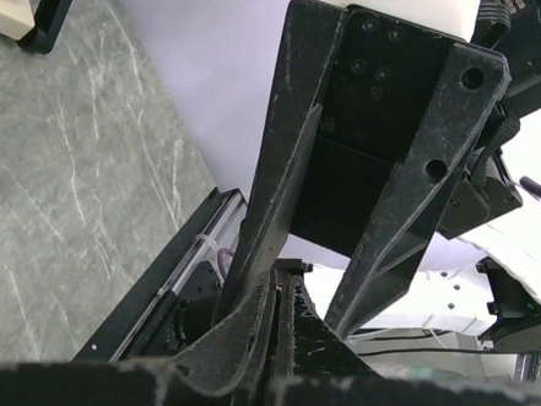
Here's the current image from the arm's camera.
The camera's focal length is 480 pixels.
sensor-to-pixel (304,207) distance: 8 inches
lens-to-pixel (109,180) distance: 20 inches
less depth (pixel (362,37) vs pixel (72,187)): Pixel (362,37)
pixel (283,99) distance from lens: 7 inches
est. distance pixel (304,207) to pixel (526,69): 5 inches
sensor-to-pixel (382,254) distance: 6 inches
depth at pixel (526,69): 9 inches
